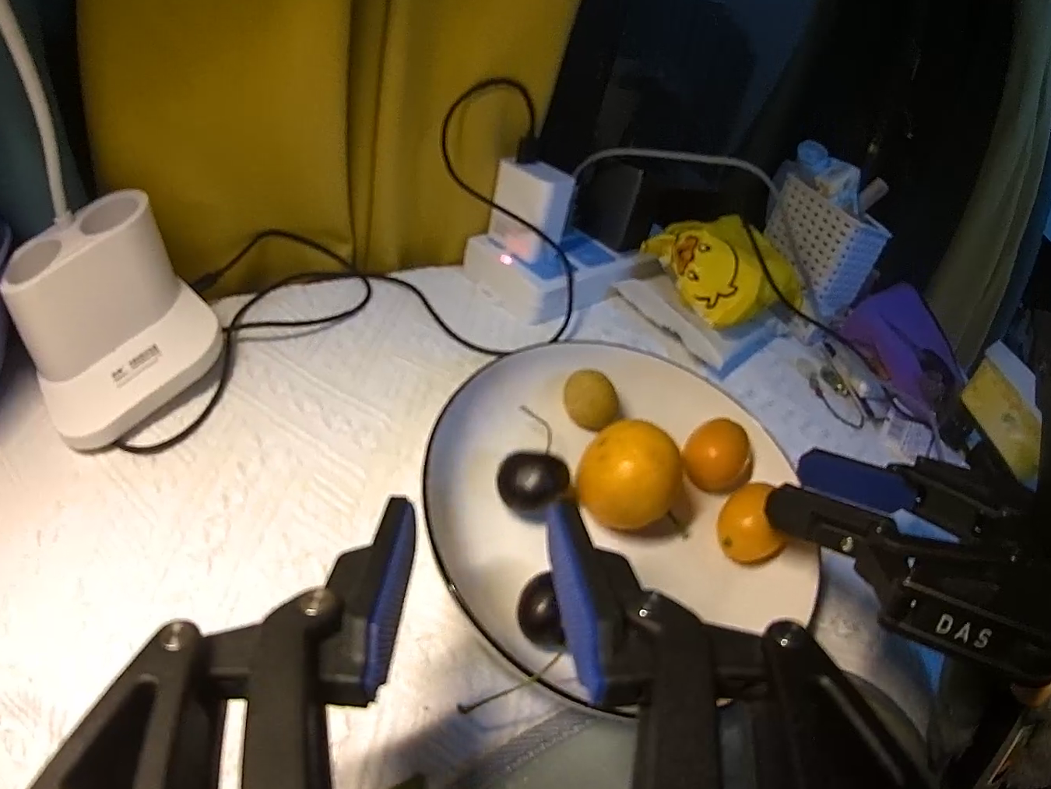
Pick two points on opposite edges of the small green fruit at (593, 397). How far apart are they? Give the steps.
Actual size ≈ 2.6 cm
Edges: (566, 411), (614, 387)
Size in pixels = √((614 - 566)² + (411 - 387)²) = 54 px
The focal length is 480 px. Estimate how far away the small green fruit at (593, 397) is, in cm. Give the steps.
Depth = focal length × actual size / size in pixels = 480 × 2.6 / 54 = 23.1 cm
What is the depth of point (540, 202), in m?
0.264
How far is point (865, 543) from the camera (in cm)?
11.4
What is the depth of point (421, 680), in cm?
13.8
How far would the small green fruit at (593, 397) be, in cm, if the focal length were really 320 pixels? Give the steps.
Depth = focal length × actual size / size in pixels = 320 × 2.6 / 54 = 15.4 cm
